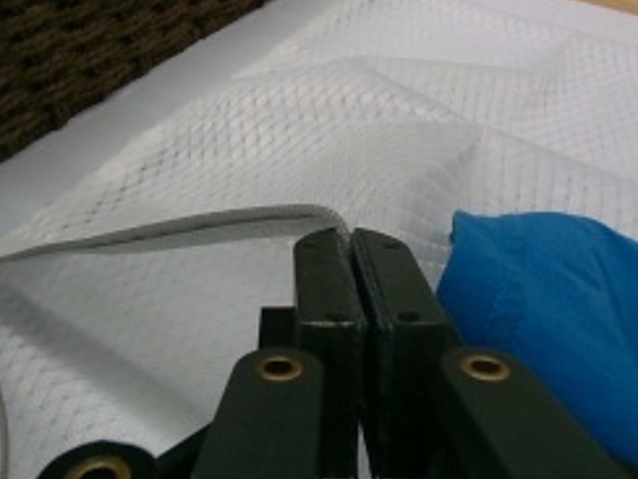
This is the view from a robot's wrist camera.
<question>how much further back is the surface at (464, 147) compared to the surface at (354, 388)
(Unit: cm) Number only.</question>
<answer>16.8</answer>
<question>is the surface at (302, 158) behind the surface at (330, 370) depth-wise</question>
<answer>Yes</answer>
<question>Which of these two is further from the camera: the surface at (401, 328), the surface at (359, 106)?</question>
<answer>surface at (359, 106)</answer>
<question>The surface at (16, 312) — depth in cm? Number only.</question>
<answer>18.4</answer>
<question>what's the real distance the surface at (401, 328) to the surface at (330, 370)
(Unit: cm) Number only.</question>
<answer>1.2</answer>
